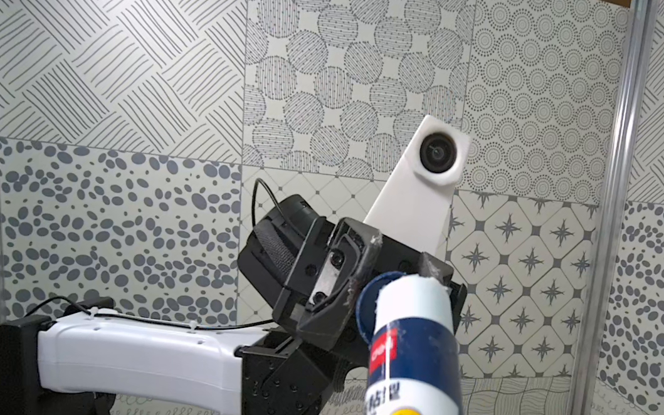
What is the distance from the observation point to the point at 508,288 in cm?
75.2

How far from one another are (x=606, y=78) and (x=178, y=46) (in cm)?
72.4

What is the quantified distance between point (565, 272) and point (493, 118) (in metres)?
0.319

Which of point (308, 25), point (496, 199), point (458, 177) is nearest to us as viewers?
point (458, 177)

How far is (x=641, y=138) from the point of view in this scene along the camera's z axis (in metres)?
0.707

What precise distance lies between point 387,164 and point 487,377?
43.4cm

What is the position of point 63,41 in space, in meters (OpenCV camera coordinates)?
(-0.357, -0.204, 0.685)

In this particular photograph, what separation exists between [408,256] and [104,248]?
1.984ft

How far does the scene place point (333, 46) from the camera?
2.280ft

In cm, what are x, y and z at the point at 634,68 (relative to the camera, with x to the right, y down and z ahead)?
(55.3, -23.8, 71.6)

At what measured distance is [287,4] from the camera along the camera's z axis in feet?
2.251

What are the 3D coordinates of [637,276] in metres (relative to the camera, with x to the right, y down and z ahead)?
(0.558, 0.114, 0.675)

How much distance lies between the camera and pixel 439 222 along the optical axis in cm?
25.1

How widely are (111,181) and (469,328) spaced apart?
63.0cm

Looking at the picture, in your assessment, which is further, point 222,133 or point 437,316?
point 222,133

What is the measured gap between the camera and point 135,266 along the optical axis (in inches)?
27.89

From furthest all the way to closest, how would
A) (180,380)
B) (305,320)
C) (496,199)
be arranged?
(496,199) > (180,380) > (305,320)

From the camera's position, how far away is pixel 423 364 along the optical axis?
0.096 m

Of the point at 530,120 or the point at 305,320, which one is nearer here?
the point at 305,320

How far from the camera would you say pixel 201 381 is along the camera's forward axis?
33.6cm

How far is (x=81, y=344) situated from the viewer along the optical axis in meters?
0.364

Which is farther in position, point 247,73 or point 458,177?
point 247,73

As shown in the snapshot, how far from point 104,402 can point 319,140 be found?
43.5cm
